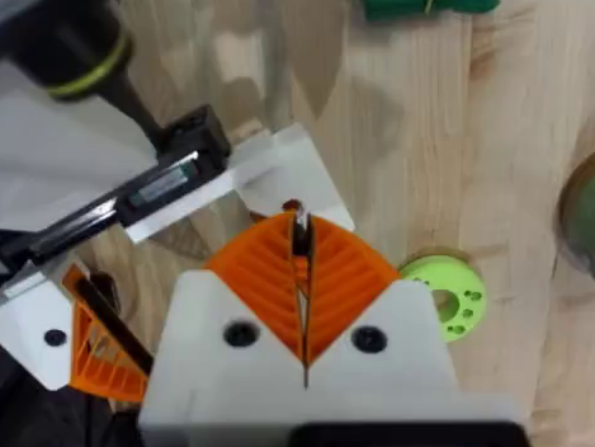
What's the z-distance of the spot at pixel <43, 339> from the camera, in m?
0.224
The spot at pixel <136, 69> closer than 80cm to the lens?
yes
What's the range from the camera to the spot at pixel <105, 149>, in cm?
15.1
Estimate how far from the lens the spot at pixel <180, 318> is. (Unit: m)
0.143
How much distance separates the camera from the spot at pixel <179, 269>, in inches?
17.0
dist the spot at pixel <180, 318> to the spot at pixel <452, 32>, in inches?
11.9
